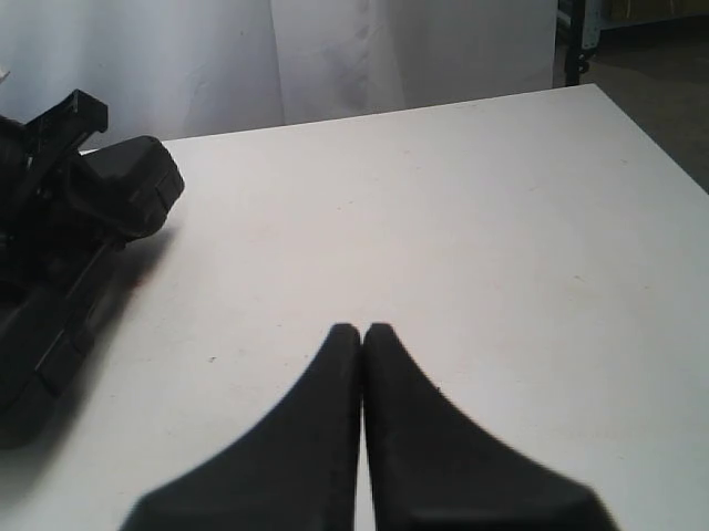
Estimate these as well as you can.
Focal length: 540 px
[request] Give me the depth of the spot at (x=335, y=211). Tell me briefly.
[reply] The spot at (x=335, y=211) is at a depth of 50.2 cm.
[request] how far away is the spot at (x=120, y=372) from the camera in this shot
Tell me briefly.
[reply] The distance from the camera to the spot at (x=120, y=372) is 37.1 cm.
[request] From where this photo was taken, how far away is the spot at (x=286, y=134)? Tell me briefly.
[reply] Along the camera's viewing axis, the spot at (x=286, y=134) is 65.6 cm out.
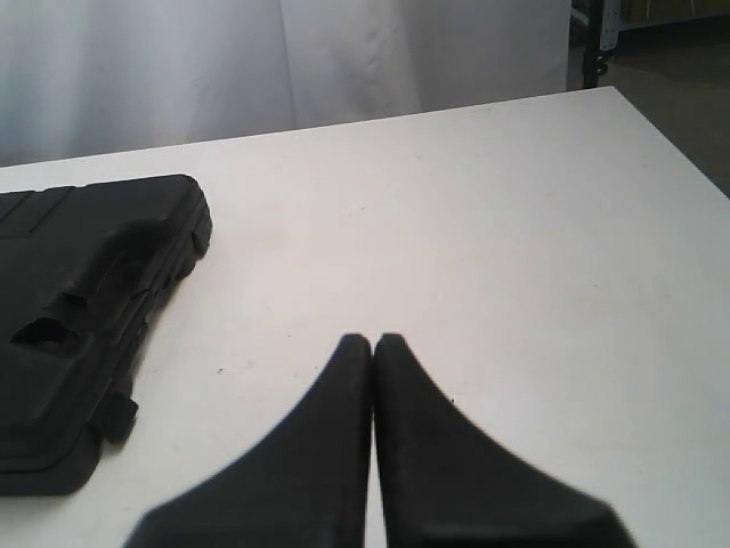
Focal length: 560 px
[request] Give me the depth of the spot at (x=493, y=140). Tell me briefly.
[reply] The spot at (x=493, y=140) is at a depth of 58.5 cm.
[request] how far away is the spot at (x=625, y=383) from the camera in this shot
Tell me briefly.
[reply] The distance from the camera to the spot at (x=625, y=383) is 32.1 cm.
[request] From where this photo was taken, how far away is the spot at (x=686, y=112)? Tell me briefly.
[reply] Along the camera's viewing axis, the spot at (x=686, y=112) is 191.9 cm out.
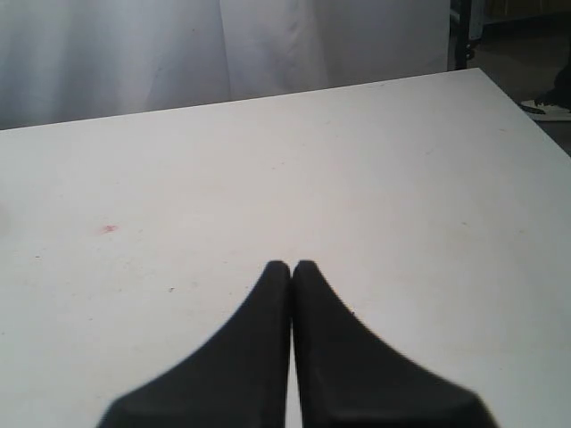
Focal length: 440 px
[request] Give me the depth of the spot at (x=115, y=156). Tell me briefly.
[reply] The spot at (x=115, y=156) is at a depth of 57.6 cm.
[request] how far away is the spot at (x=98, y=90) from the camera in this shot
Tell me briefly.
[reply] The distance from the camera to the spot at (x=98, y=90) is 80.5 cm.
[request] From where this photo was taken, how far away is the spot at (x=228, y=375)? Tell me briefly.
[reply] Along the camera's viewing axis, the spot at (x=228, y=375) is 6.4 cm out.
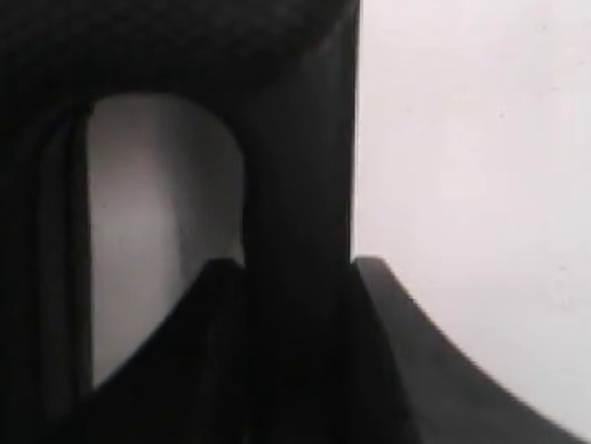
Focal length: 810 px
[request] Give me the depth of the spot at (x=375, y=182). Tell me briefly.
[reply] The spot at (x=375, y=182) is at a depth of 15.0 cm.
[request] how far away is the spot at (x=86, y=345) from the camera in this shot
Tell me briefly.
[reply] The distance from the camera to the spot at (x=86, y=345) is 14.6 cm.
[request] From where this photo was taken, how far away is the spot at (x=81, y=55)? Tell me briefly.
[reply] Along the camera's viewing axis, the spot at (x=81, y=55) is 8.5 cm out.
